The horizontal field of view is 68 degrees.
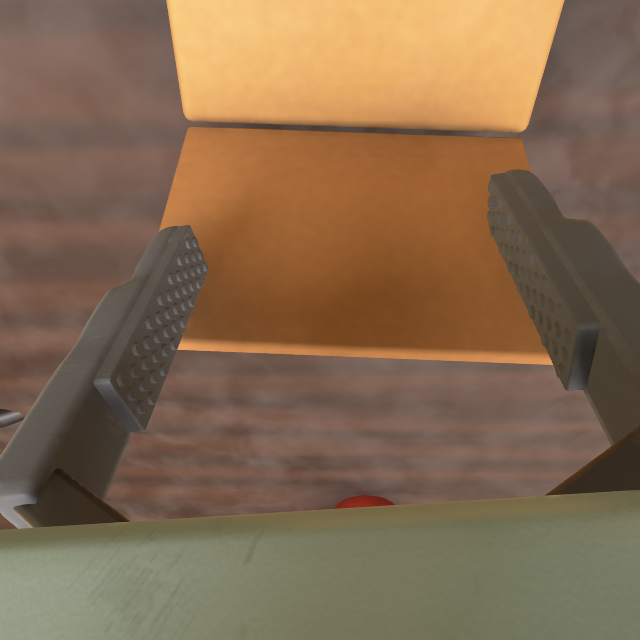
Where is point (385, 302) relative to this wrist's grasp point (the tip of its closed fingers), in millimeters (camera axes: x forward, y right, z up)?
(17, 16, -21)

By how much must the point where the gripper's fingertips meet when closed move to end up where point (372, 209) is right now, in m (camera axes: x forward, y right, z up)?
(0.038, 0.014, 0.013)

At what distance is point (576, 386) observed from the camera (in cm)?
8.3

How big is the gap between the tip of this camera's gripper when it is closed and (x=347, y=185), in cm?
5.0

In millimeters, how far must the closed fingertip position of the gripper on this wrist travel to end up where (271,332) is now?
38

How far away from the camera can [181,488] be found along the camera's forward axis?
1.504 ft

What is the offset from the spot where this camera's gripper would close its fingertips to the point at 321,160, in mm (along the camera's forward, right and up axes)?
(50, -4, 35)

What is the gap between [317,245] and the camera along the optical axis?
0.161m

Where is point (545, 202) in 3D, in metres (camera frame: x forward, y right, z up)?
(0.104, 0.050, 0.026)

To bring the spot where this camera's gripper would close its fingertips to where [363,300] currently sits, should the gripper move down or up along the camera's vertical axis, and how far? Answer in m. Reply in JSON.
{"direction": "down", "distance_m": 0.020}

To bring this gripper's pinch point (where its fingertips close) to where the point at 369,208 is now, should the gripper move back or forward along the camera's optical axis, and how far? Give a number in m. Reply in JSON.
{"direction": "forward", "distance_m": 0.038}

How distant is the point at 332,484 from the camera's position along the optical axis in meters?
0.445

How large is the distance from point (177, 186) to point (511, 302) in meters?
0.124

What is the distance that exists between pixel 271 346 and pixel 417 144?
10.4 centimetres

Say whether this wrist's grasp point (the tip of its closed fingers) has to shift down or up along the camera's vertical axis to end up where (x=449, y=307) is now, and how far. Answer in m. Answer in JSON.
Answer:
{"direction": "down", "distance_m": 0.022}

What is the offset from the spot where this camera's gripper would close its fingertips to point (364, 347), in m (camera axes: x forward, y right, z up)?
(0.009, 0.008, -0.035)

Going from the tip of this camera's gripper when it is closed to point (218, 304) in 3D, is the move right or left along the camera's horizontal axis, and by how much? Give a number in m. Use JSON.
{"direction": "left", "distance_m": 0.037}

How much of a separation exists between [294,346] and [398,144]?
98mm

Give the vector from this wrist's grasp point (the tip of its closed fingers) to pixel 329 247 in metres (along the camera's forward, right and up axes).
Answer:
(0.028, -0.002, -0.002)

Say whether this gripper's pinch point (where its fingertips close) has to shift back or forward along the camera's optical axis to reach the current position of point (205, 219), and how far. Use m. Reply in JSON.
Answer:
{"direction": "forward", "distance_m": 0.034}
